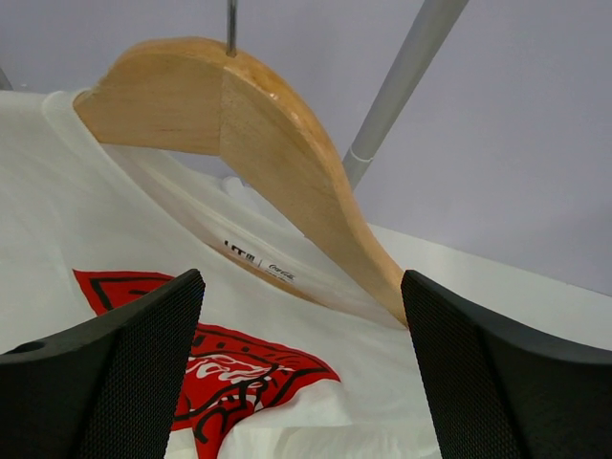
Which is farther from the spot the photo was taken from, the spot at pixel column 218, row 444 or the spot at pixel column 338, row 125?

the spot at pixel column 338, row 125

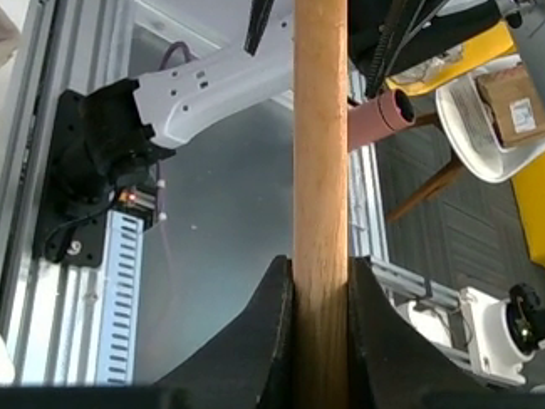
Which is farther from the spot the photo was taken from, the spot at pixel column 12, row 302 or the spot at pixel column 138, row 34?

the spot at pixel column 138, row 34

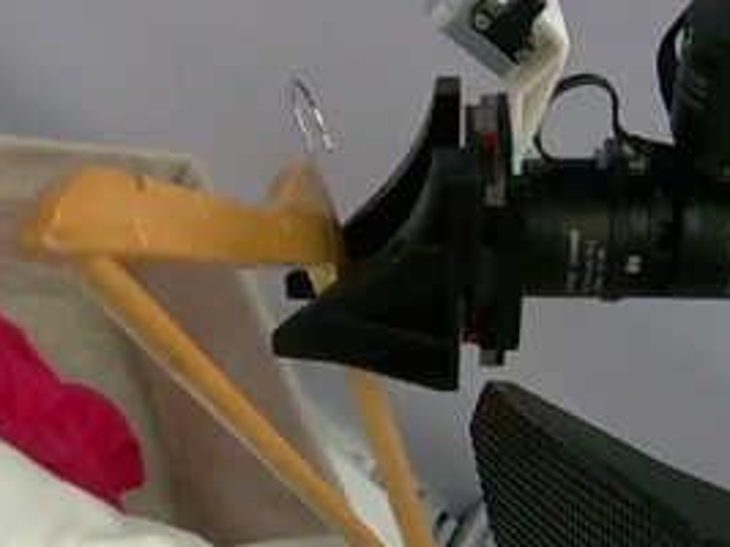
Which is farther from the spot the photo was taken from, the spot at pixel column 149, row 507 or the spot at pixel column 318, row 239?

the spot at pixel column 149, row 507

